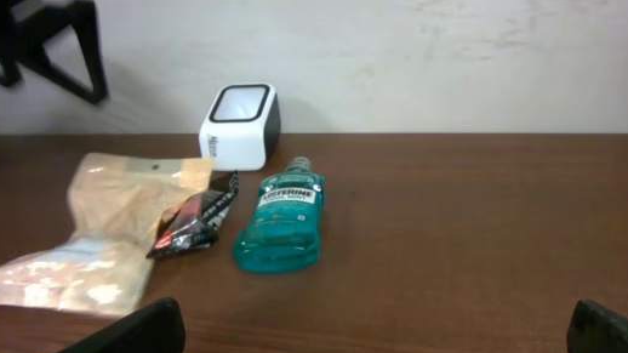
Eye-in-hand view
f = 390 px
Question: do the fingertips overshoot the pale pouch when the gripper goes 40 centimetres forward?
Answer: yes

Question: If the gripper stays put, must the pale pouch move to the right to align with it?
Answer: yes

Question: For the pale pouch to end up at the teal Listerine bottle, does it shift right or left?
Answer: right

